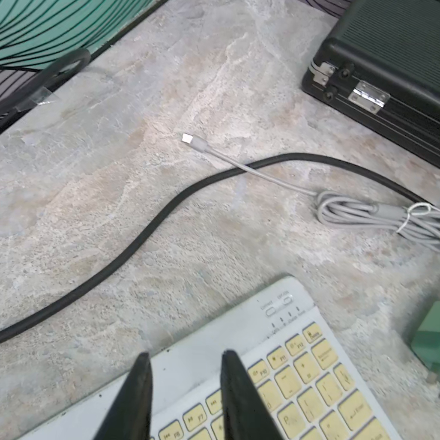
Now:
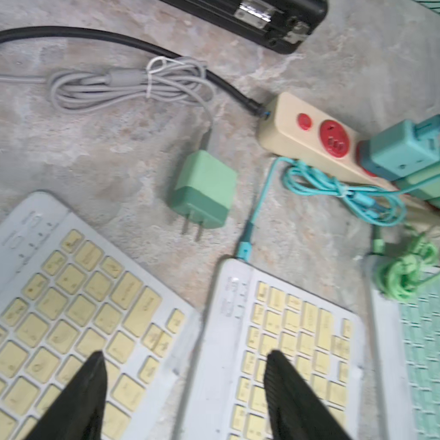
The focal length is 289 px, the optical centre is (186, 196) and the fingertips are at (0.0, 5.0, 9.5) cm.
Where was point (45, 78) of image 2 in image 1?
[314, 192]
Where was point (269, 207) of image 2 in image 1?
out of view
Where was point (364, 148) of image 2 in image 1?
out of view
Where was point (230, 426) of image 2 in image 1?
out of view
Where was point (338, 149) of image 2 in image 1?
out of view
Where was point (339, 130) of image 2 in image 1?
out of view
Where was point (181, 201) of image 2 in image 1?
[436, 345]
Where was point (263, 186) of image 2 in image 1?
out of view
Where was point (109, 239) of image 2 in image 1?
[343, 347]
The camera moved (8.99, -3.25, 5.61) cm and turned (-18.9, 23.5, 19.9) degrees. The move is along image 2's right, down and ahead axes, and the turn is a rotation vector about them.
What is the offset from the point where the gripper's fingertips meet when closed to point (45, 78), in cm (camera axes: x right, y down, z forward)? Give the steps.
Match in image 1: (314, 192)
Lens distortion: small
With the camera's turn undone = (314, 192) rotated by (18.9, -23.5, -19.9) degrees = (168, 74)
Parallax in x = 168 - 45 = 123 px
Pixels from centre = 168 - 186 = -18 px
Depth = (focal length * move right - pixels from centre * move ahead) / parallax = (289 * 8.99 - (-18) * 5.61) / 123 = (2598.11 - (-100.98)) / 123 = 2699.09 / 123 = 21.9 cm
Right of the camera ≈ -10.7 cm
Down from the camera ≈ -8.5 cm
Offset = (right, down, depth) - fingertips = (-10.7, -8.5, 21.9) - (0.0, 5.0, 9.5) = (-10.7, -13.5, 12.4) cm
Between the fingers? no
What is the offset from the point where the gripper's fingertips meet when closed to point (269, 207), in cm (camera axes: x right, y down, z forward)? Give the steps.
Match in image 1: out of view, so can't triangulate
Depth ≈ 26.9 cm
Right of the camera = (x - centre x) * depth / focal length = (269 - 186) * 26.9 / 289 = 7.7 cm
Down from the camera = (y - centre y) * depth / focal length = (207 - 196) * 26.9 / 289 = 1.0 cm
Offset = (right, down, depth) - fingertips = (7.7, 1.0, 26.9) - (0.0, 5.0, 9.5) = (7.7, -4.0, 17.4) cm
Between the fingers? no
